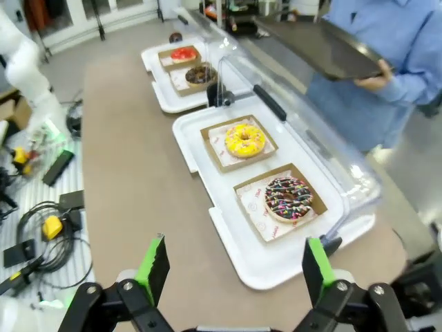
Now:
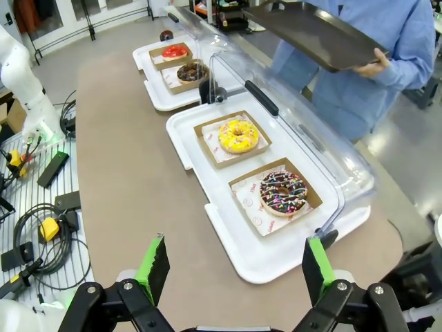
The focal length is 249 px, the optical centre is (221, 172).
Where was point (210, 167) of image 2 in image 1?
[216, 171]
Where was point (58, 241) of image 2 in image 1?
[61, 240]
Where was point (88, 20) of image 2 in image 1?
[98, 20]
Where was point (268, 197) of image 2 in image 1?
[273, 202]
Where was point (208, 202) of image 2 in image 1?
[213, 206]
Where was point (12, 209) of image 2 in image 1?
[16, 206]
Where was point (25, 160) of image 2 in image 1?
[30, 158]
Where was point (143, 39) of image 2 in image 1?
[152, 40]
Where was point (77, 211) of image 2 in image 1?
[81, 210]
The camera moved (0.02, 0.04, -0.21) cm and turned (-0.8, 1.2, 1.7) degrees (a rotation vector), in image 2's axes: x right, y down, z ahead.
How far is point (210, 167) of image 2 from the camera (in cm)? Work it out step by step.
In image 1: (216, 171)
Lens distortion: small
Corrected for the turn = (216, 171) rotated by (0.8, -1.2, -1.7) degrees = (211, 168)
Disparity in x = 211 - 210 = 1 px, too small to triangulate
Depth ≈ 54.5 cm
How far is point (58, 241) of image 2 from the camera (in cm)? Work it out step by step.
In image 1: (61, 240)
Lens distortion: too large to triangulate
Depth ≈ 59.1 cm
